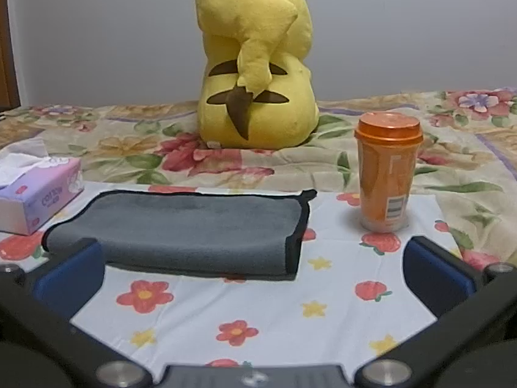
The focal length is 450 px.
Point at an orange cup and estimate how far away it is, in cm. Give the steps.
Position in the image: (388, 138)
Edge pixels: (359, 172), (413, 172)
Apparent size = 413 - 359 = 54 px
Real size ~ 6.4 cm
Depth = focal length * real size / apparent size = 450 * 6.4 / 54 = 53.3 cm
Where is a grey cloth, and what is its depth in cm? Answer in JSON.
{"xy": [147, 231], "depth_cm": 51.8}
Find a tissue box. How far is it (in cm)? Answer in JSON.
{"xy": [21, 207], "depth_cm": 52.3}
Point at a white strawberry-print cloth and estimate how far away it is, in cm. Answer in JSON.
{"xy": [347, 306], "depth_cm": 40.1}
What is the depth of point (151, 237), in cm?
50.1
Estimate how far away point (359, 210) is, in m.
0.556
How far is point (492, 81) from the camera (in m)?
1.760
